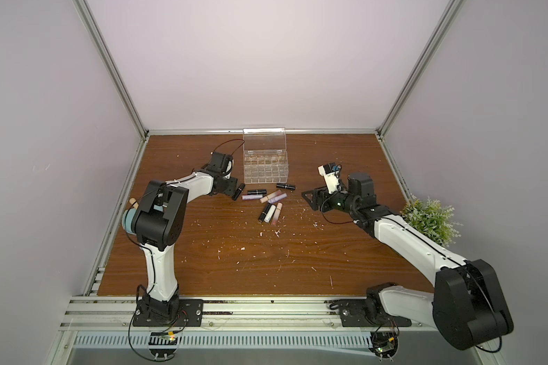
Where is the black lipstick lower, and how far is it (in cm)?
(267, 205), 96.7 cm
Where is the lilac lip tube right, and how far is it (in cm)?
(281, 196), 99.1 cm
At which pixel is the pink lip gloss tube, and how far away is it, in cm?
(277, 212), 95.1 cm
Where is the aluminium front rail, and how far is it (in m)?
(222, 314), 0.760 m
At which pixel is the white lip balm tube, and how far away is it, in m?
(271, 210), 0.953 m
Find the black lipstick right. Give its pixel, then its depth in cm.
(279, 184), 103.0 cm
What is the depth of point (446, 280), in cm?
41.5
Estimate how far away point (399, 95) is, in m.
1.09
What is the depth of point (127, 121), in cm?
116.3
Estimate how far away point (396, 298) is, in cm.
58.6
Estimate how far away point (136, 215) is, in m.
0.54
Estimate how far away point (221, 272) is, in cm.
83.2
